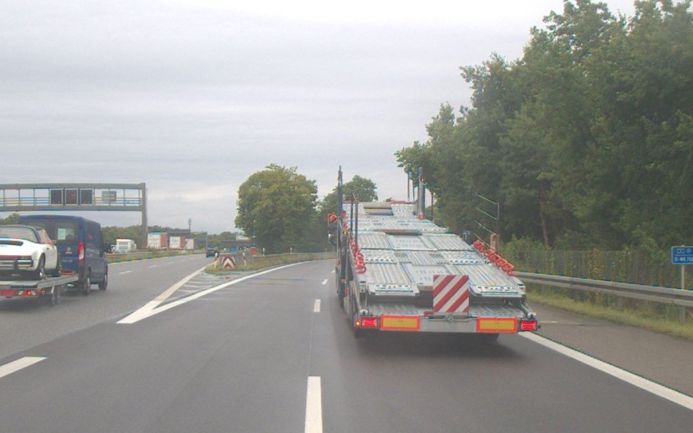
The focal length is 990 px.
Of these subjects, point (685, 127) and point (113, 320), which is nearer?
point (113, 320)

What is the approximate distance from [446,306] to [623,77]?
19.8m

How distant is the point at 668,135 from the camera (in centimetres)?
2918

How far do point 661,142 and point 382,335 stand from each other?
18.2 meters

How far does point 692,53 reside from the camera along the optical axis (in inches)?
1116

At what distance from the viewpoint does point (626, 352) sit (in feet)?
51.5

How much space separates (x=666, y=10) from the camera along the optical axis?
30860 mm

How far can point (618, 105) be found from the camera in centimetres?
3195

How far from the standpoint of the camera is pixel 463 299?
43.7 feet

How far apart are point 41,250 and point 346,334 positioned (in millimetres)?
12362

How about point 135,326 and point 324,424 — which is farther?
point 135,326

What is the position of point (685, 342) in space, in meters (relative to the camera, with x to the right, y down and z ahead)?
(5.81, 2.08, 17.45)

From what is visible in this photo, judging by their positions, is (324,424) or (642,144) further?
(642,144)

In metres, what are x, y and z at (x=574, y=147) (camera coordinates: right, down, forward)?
(8.44, -2.45, 37.62)

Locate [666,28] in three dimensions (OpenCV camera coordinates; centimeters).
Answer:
(975, -547, 3119)

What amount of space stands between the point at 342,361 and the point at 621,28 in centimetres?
2245

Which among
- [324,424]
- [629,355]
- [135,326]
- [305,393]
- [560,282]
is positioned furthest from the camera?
[560,282]

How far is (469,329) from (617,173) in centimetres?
2381

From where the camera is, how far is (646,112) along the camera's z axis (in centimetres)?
3076

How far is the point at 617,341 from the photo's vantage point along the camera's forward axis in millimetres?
17657

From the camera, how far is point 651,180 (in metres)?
36.3

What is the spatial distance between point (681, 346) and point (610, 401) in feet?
22.7

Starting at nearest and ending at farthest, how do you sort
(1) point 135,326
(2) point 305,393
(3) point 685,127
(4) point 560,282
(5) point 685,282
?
(2) point 305,393
(1) point 135,326
(5) point 685,282
(3) point 685,127
(4) point 560,282
